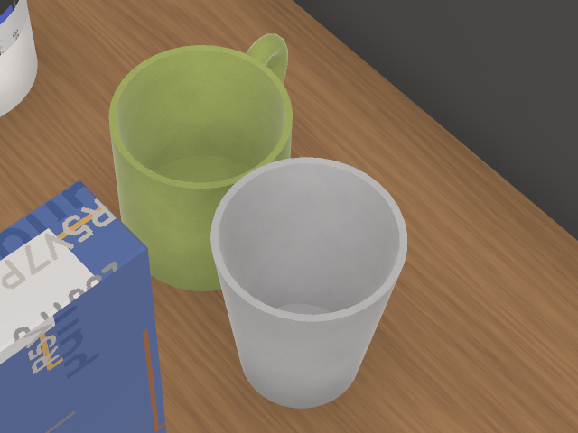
please estimate depth for the cup at <306, 266>
A rough figure will do.
584 millimeters
Estimate the real-world distance between the cup at <306, 266> and the mug at <194, 140>. A rough figure will do.
94 millimeters
Depth to the mug at <194, 140>, please. A rough figure will do.
638 millimeters
Report the depth difference of pixel <221, 249> with respect to pixel <115, 355>. A rough figure will do.
83 millimeters
